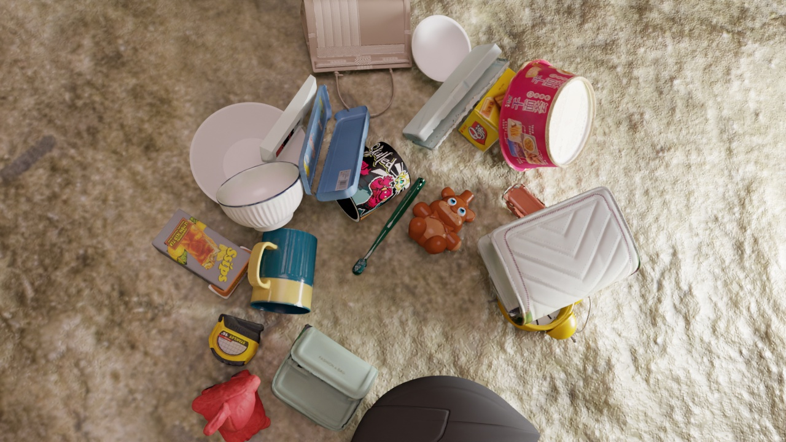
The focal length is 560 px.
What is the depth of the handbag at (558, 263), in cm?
81.4
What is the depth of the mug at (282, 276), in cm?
77.6
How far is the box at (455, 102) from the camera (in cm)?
90.6
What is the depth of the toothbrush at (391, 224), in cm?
86.9
